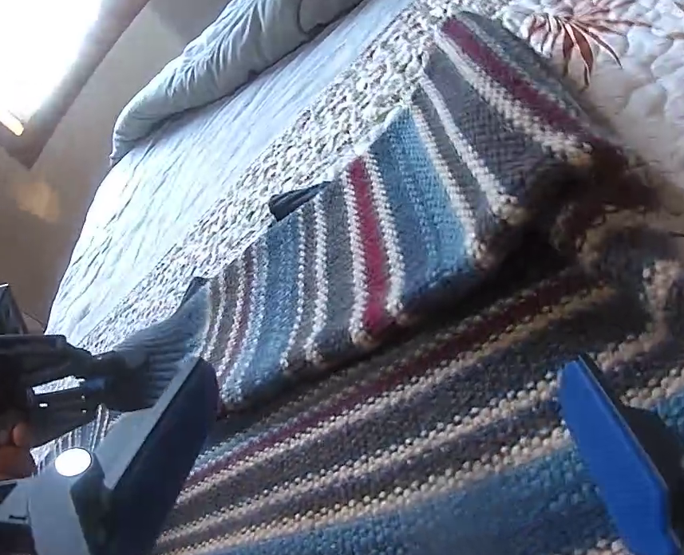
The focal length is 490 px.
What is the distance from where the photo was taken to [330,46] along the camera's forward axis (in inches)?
25.24

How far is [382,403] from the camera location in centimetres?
19.7

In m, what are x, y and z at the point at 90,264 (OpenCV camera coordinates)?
(-0.601, -0.021, 1.059)

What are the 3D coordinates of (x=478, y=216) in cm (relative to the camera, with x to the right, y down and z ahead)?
(5.2, -2.3, 18.0)

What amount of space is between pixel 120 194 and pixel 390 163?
1127 millimetres

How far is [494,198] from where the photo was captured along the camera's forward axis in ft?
0.57

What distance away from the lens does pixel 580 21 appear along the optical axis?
241 mm

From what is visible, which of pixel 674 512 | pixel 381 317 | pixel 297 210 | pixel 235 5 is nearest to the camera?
pixel 674 512

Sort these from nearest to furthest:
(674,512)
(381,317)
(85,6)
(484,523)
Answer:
(674,512) → (484,523) → (381,317) → (85,6)

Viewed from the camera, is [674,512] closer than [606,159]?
Yes

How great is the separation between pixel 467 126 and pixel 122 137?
57.39 inches

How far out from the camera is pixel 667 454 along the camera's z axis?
0.226 ft

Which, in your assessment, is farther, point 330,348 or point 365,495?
point 330,348

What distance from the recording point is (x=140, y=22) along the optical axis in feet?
5.56

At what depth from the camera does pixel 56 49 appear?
68.24 inches

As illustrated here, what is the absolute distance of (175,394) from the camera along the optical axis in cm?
10.1

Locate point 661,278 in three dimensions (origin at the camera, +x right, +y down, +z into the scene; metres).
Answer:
(0.095, 0.002, 0.124)

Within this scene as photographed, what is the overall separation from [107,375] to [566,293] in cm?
33.9

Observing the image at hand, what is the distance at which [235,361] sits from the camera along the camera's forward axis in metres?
0.30

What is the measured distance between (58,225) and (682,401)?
2685 mm

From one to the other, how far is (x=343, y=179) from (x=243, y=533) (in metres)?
0.23

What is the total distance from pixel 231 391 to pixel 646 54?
28.8 cm
